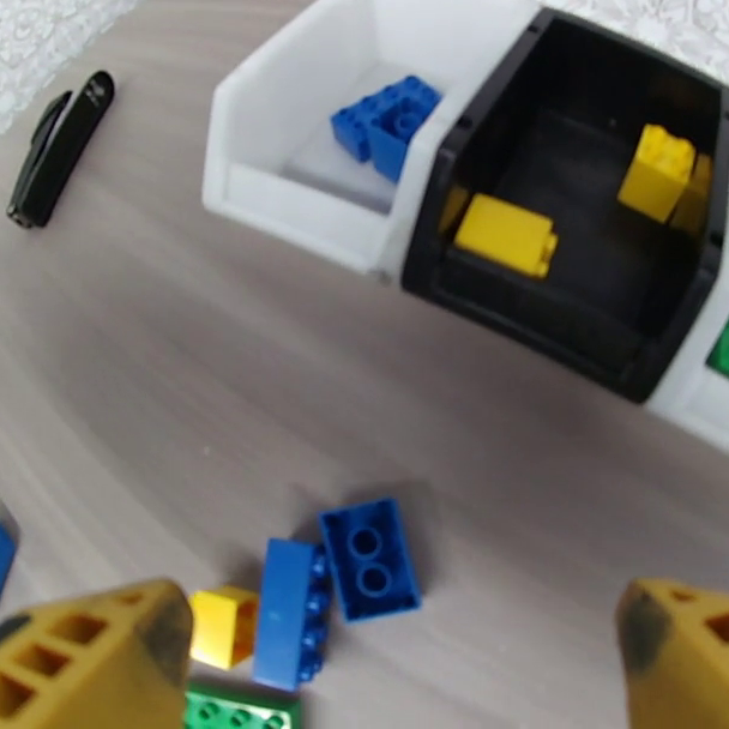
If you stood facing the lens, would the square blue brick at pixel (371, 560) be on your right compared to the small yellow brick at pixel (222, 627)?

no

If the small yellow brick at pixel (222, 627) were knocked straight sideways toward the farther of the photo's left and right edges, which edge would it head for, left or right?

right

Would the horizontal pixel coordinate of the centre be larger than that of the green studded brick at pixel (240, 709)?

yes

